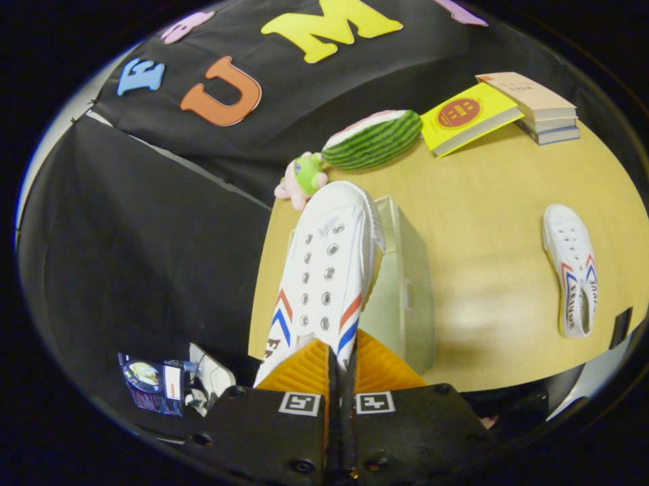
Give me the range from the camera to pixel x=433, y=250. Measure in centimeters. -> 38.1 centimeters.
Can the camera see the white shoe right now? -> Yes.
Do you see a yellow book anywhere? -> Yes.
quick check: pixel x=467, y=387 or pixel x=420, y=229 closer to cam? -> Pixel x=467, y=387.
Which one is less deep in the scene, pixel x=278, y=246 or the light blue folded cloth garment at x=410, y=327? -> Not in the image.
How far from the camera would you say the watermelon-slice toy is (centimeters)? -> 47.0 centimeters.
